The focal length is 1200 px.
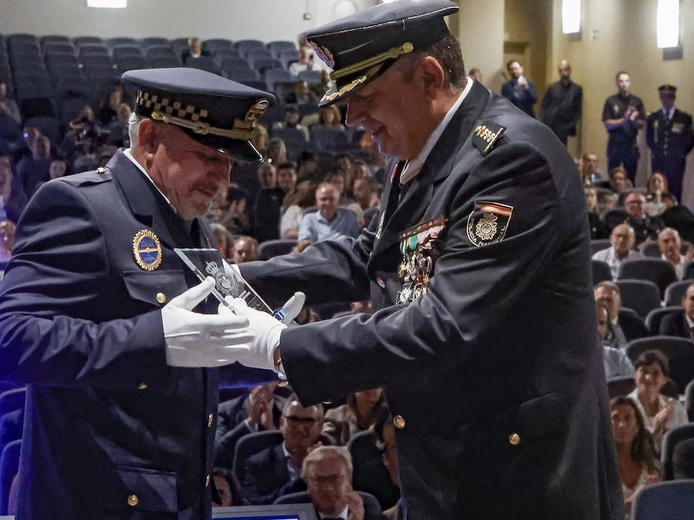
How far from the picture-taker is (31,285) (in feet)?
6.40

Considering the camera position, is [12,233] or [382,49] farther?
[12,233]

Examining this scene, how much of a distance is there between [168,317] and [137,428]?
0.21 m

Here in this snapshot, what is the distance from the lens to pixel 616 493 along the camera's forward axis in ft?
6.74

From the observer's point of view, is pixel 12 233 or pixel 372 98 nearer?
pixel 372 98

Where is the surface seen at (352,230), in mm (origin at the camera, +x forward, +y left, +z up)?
(7889, -34, 197)

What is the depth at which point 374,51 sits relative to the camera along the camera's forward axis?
1961 millimetres

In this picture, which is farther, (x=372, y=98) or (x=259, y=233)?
(x=259, y=233)

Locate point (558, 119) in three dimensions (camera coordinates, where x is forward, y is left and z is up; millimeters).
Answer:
(13894, -2452, 1634)

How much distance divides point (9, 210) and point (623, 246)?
14.1 ft

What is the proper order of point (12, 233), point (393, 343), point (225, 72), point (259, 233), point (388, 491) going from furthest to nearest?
1. point (225, 72)
2. point (259, 233)
3. point (12, 233)
4. point (388, 491)
5. point (393, 343)

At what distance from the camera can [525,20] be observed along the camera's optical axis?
54.6 ft

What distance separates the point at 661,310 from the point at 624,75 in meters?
6.34

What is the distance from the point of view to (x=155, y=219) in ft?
6.80

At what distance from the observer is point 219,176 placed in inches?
82.5

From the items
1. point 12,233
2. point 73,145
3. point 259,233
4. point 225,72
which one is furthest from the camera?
point 225,72

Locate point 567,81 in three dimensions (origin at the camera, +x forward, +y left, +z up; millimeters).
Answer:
(14036, -2591, 2093)

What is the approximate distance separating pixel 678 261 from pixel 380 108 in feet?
23.1

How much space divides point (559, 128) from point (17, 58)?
6.96m

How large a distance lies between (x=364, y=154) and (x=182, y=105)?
9695 mm

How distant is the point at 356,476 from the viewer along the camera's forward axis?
4909mm

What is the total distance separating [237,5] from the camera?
19.5 meters

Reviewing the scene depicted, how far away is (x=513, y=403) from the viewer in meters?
1.91
